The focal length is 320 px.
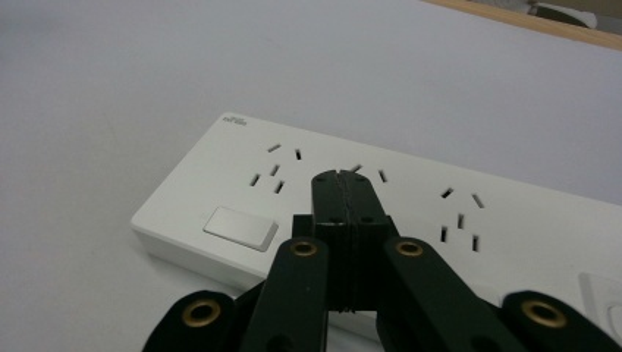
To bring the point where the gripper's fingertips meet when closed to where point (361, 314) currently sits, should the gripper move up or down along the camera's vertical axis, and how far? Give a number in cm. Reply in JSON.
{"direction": "down", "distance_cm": 3.5}

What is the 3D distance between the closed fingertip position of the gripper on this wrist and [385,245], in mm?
42

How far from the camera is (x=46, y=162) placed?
19.4 cm

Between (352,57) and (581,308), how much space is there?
0.23 m

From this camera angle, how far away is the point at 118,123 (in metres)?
0.22

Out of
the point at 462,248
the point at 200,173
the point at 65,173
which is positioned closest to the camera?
the point at 462,248

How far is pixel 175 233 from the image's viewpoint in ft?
0.44

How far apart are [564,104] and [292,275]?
0.27 m

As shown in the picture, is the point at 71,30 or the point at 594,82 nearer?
the point at 594,82

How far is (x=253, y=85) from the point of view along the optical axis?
0.816ft

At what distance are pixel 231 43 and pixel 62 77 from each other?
0.14m

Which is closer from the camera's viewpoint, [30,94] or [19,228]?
[19,228]

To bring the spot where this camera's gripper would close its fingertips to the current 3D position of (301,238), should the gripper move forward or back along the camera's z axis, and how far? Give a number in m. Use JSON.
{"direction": "back", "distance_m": 0.037}

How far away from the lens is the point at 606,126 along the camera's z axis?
21.6 centimetres

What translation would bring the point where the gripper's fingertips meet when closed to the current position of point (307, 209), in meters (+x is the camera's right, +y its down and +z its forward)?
(-0.010, 0.008, 0.029)

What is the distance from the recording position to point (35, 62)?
0.27m

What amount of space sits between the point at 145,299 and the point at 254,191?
6.6cm

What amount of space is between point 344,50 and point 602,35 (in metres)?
0.30

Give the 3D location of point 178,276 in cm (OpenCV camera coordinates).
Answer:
(-6.1, 4.6, 14.5)

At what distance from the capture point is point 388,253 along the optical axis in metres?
0.07

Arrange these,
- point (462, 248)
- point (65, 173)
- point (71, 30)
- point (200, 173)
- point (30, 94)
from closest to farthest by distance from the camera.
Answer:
1. point (462, 248)
2. point (200, 173)
3. point (65, 173)
4. point (30, 94)
5. point (71, 30)

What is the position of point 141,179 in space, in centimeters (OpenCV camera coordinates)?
(-9.8, 0.2, 18.4)

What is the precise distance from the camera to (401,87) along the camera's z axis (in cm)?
24.7

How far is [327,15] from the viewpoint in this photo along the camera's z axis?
13.31 inches

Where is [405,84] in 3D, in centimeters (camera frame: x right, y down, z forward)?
(7.5, -7.2, 25.0)

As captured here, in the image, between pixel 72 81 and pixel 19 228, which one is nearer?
pixel 19 228

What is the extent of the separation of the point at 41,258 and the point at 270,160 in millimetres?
118
